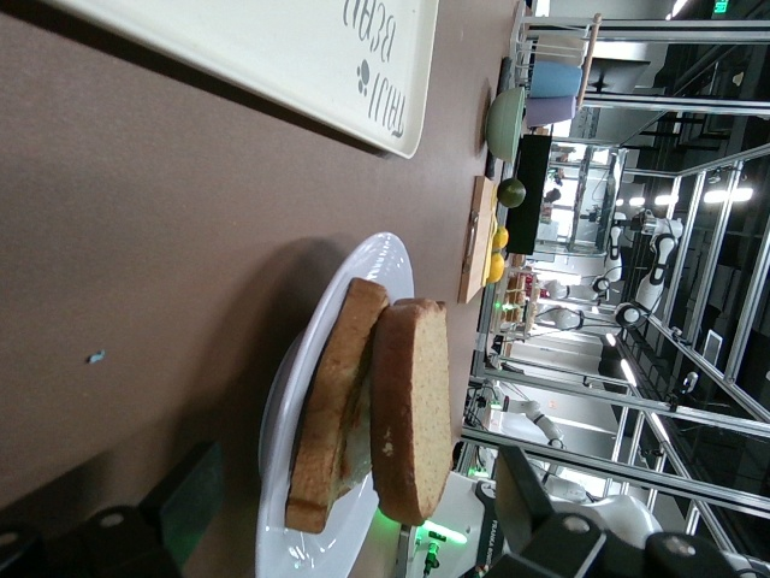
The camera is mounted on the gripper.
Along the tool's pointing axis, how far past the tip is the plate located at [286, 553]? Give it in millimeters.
37 millimeters from the fingertips.

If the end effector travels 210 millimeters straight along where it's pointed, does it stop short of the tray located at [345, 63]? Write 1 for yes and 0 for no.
0

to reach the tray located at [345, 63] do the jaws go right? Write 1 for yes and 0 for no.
0

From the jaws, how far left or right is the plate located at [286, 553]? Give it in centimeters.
For the plate located at [286, 553]: 3.5 centimeters to the left.

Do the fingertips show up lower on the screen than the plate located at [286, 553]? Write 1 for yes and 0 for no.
0.

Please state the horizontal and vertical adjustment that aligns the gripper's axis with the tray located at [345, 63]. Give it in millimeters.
To center the tray located at [345, 63] on the tool axis, the gripper moves 13 millimeters to the left and 177 millimeters up.

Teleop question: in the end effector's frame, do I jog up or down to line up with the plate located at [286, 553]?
In the gripper frame, pointing straight at the plate located at [286, 553] requires the gripper to move down.

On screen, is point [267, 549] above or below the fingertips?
Point [267, 549] appears below the fingertips in the 2D image.

